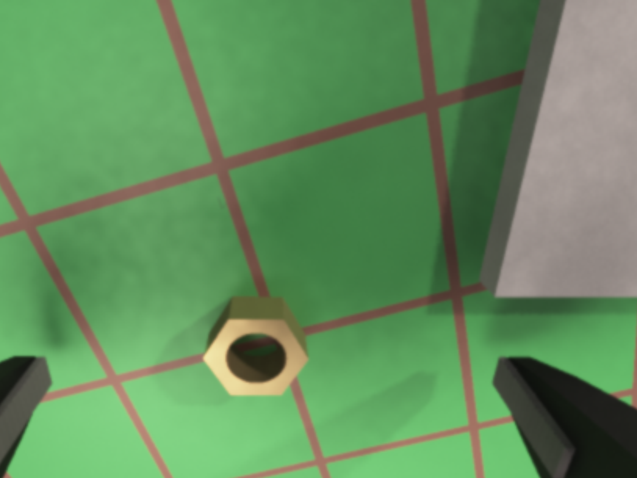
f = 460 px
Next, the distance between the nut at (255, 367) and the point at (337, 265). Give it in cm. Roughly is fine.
Roughly 3 centimetres in a straight line.
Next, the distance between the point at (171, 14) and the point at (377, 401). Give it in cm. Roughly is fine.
Roughly 10 centimetres in a straight line.
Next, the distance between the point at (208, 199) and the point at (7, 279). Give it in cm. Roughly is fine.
Roughly 5 centimetres in a straight line.
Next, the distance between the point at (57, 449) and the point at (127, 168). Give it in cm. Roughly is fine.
Roughly 8 centimetres in a straight line.
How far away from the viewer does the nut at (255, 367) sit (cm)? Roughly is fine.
10 centimetres from the camera.
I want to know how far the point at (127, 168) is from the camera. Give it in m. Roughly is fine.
Maybe 0.09 metres.
